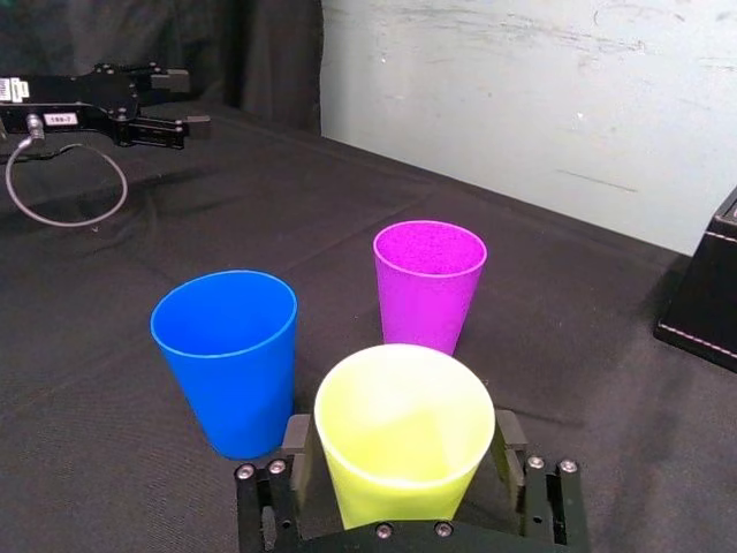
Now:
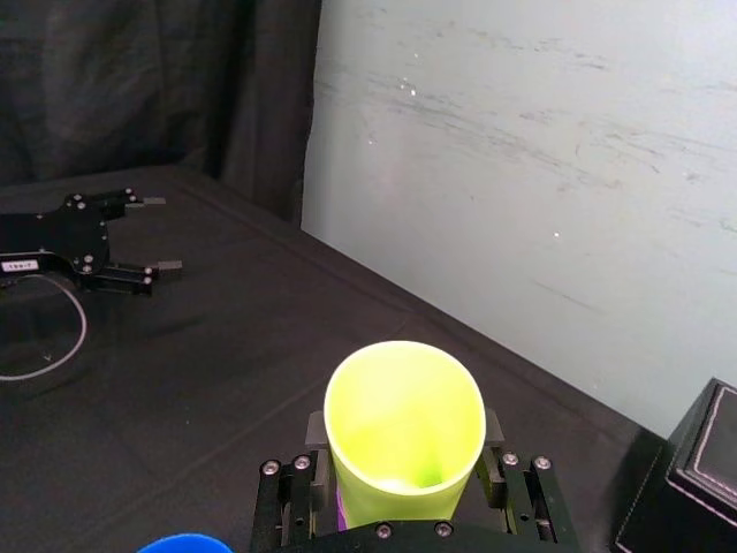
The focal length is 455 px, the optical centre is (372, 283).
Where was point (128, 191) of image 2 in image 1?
[152, 64]
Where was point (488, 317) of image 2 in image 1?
hidden
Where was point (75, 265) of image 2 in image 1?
[110, 114]
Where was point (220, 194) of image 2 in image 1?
[240, 116]
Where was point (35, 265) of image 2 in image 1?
[74, 119]
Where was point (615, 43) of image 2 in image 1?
out of view
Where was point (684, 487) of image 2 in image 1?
[723, 233]
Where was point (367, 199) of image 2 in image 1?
[385, 121]
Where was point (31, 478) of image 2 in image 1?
[92, 304]
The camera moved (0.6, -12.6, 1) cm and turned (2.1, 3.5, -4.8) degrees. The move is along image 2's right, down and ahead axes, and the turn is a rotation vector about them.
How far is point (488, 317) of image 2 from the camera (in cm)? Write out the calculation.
In image 1: hidden, so can't triangulate
Depth by eye ≈ 81.2 cm
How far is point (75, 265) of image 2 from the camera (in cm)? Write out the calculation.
In image 1: (110, 114)
Lens distortion: small
Without the rotation = (110, 114) rotated by (-2.1, -3.5, 4.8) degrees = (91, 104)
Disparity in y = 104 - 265 = -161 px
Pixels from centre = 104 - 283 = -179 px
Depth = (focal length * move down - pixels from centre * move ahead) / disparity = (455 * (-12.6) - (-179) * 1) / (-161) = (-5733 - (-179)) / (-161) = -5554 / (-161) = 34.5 cm
